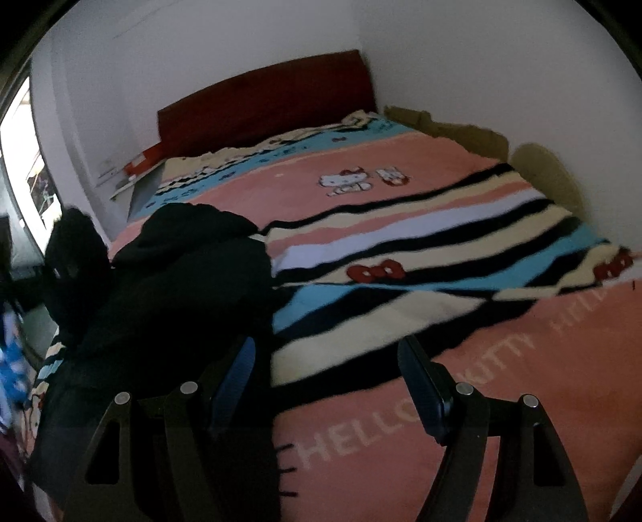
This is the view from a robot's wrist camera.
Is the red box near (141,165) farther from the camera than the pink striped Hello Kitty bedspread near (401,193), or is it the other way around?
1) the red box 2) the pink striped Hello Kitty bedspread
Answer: 1) the red box
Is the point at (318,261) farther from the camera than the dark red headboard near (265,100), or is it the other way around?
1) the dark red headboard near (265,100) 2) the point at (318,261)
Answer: 1) the dark red headboard near (265,100)
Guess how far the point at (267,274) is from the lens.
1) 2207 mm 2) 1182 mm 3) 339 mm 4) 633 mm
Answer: 3) 339 mm
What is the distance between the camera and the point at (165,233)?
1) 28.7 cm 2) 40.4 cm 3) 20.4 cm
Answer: 2) 40.4 cm
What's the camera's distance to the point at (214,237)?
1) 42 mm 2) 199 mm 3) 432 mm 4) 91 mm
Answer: 3) 432 mm
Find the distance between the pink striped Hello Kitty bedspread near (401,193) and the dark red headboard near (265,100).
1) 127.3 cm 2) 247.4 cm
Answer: 1) 127.3 cm
